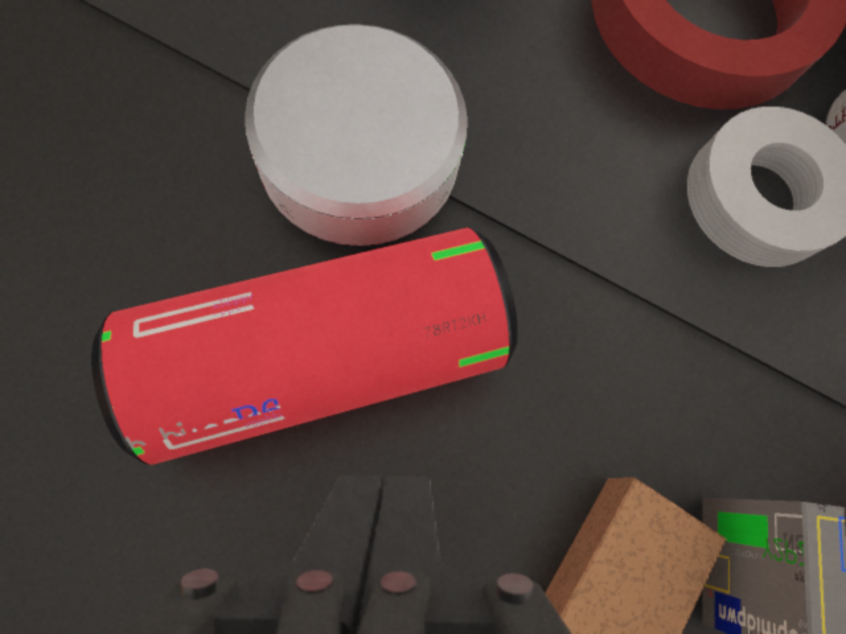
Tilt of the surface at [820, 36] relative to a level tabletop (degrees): 0
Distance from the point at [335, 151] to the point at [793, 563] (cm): 20.1
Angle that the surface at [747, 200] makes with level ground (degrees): 0
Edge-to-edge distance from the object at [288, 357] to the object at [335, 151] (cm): 1.1
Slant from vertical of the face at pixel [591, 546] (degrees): 1
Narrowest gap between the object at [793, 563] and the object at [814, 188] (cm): 10.1
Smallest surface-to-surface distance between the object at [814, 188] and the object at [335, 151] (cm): 10.4
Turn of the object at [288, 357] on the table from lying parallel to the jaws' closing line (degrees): 17
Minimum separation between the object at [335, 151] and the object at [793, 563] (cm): 15.4
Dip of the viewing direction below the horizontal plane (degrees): 74
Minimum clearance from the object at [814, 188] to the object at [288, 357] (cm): 10.5
